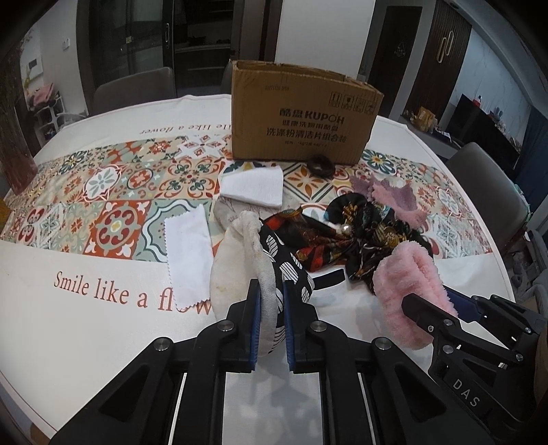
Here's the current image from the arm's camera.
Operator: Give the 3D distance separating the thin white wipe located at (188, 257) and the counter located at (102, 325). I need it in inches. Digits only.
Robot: 5.3
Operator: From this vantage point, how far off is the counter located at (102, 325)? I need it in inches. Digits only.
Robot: 6.2
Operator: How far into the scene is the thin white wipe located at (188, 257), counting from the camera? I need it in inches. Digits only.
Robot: 8.7
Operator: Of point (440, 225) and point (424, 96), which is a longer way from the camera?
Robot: point (424, 96)
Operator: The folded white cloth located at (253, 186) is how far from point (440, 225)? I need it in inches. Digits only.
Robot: 13.9
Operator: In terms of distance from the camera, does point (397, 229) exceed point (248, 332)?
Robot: yep
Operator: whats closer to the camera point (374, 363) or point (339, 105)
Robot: point (374, 363)
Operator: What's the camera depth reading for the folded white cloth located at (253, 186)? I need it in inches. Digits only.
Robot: 10.0
